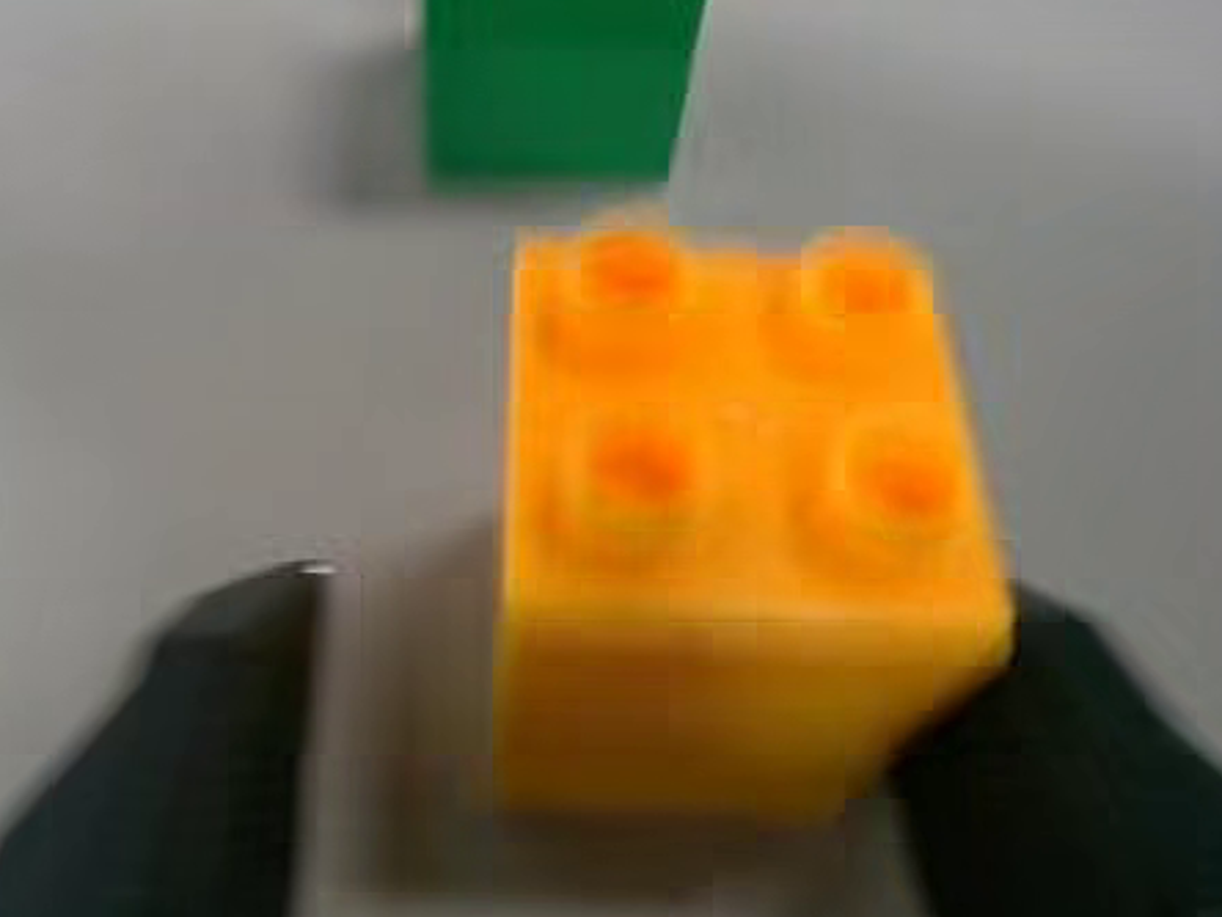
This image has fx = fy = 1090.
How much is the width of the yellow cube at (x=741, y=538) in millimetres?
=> 35
